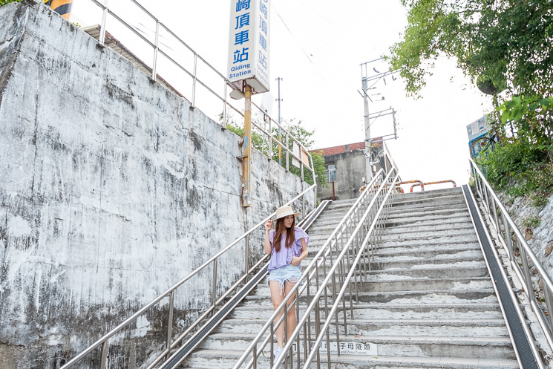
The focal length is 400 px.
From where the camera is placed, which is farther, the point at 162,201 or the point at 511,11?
the point at 511,11

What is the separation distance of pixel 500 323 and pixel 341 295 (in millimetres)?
1502

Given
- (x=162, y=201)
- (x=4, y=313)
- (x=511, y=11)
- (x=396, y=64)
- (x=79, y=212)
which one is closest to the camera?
(x=4, y=313)

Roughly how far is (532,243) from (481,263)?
2.29m

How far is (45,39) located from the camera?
162 inches

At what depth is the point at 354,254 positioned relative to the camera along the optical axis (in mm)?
5495

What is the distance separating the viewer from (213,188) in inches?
246

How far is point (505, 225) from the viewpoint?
14.7 feet

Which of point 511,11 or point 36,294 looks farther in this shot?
point 511,11

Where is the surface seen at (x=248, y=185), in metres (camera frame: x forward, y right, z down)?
(7.08, -0.49, 0.01)

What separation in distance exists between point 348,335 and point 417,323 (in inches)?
28.2

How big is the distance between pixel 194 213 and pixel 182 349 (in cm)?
180

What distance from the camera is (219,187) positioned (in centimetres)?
641

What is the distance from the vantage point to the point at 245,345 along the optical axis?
4.58 meters

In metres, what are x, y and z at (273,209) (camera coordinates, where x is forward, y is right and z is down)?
(8.20, -0.06, 0.51)

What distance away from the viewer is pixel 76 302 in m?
3.87

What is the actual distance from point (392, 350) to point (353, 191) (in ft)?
69.0

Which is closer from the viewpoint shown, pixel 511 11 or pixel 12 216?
pixel 12 216

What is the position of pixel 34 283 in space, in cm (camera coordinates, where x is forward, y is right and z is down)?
(357, -210, 85)

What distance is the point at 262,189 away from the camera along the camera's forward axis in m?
7.89

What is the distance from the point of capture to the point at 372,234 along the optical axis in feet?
20.5

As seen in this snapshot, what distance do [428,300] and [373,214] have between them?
2348mm

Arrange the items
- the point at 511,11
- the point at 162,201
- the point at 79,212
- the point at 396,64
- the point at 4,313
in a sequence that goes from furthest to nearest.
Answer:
the point at 396,64
the point at 511,11
the point at 162,201
the point at 79,212
the point at 4,313
